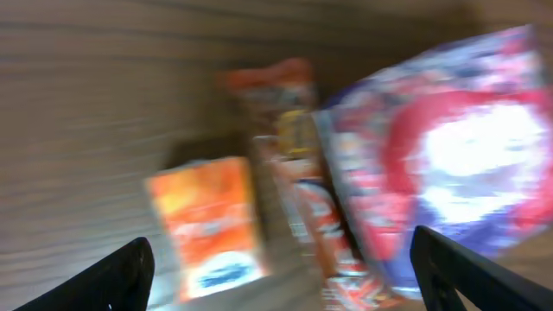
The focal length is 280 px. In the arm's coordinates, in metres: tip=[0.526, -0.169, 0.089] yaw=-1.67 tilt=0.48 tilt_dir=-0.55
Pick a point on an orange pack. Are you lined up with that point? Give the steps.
Orange pack: at (202, 195)
Going straight down, the gripper lands at: (251, 221)
Error right in the picture ≈ -0.026 m
Error up in the picture ≈ 0.015 m
Picture right, in the arm's axes = (cos(yaw), sin(yaw)) = (cos(-1.67), sin(-1.67)) = (-0.099, -0.995)
Picture up, in the arm's axes = (-sin(yaw), cos(yaw)) = (0.995, -0.099)
Move = error right · picture right + error up · picture up = -0.026 · (-0.099, -0.995) + 0.015 · (0.995, -0.099) = (0.017, 0.024) m
New position = tip + move = (0.526, -0.169) + (0.017, 0.024) = (0.543, -0.145) m
Distance to move = √(0.017² + 0.024²) = 0.029 m
Lined up (within 0.02 m)? 0.029 ≥ 0.02, so no
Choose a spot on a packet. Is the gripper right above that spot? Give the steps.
Packet: at (438, 167)
Going straight down, the gripper lands at: (251, 221)
Error right in the picture ≈ 0.093 m
Error up in the picture ≈ 0.029 m
Picture right, in the arm's axes = (cos(yaw), sin(yaw)) = (cos(-1.67), sin(-1.67)) = (-0.099, -0.995)
Picture up, in the arm's axes = (-sin(yaw), cos(yaw)) = (0.995, -0.099)
Move = error right · picture right + error up · picture up = 0.093 · (-0.099, -0.995) + 0.029 · (0.995, -0.099) = (0.020, -0.095) m
New position = tip + move = (0.526, -0.169) + (0.020, -0.095) = (0.546, -0.264) m
Distance to move = √(0.020² + (-0.095)²) = 0.097 m
Lined up (within 0.02 m)? 0.097 ≥ 0.02, so no
